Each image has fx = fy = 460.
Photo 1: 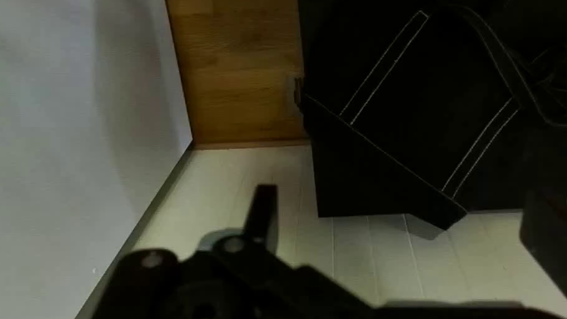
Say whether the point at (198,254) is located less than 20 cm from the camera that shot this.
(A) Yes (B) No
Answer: A
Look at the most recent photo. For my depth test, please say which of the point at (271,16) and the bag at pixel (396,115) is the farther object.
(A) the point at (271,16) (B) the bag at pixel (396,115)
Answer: A
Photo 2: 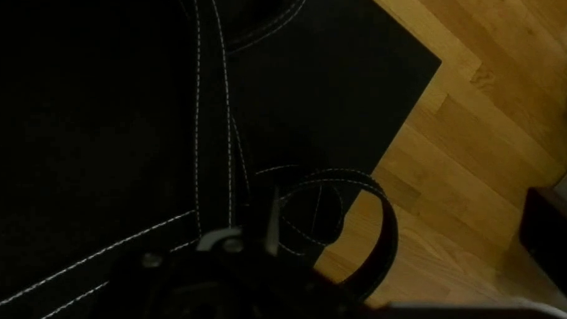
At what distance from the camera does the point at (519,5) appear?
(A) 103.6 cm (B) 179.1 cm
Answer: A
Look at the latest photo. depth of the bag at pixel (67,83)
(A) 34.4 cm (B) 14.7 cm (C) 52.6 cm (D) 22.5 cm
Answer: A
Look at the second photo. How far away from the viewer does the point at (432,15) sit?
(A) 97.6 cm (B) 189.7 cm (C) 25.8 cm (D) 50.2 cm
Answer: A
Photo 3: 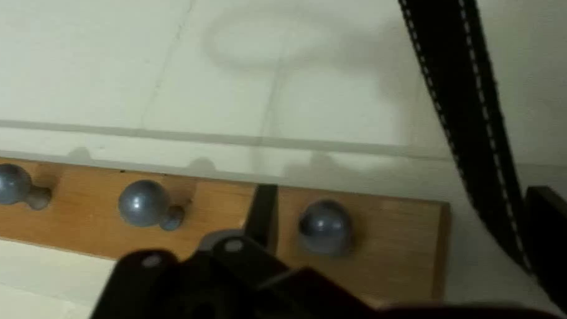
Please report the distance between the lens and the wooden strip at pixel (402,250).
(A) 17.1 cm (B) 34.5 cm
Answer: A
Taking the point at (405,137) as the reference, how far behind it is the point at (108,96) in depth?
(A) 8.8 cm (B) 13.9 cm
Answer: A
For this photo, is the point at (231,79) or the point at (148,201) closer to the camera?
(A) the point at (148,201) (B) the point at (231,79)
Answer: A
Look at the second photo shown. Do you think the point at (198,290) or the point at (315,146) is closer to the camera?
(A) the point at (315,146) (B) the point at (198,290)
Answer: B
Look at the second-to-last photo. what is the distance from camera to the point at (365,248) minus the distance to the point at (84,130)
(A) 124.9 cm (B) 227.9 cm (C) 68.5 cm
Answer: C
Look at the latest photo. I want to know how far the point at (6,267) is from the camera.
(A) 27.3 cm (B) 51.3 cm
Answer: A
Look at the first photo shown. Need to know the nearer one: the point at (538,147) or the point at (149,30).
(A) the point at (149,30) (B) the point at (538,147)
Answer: B
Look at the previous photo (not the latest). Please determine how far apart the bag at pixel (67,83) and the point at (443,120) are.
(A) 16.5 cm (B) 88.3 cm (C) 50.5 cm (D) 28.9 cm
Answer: B
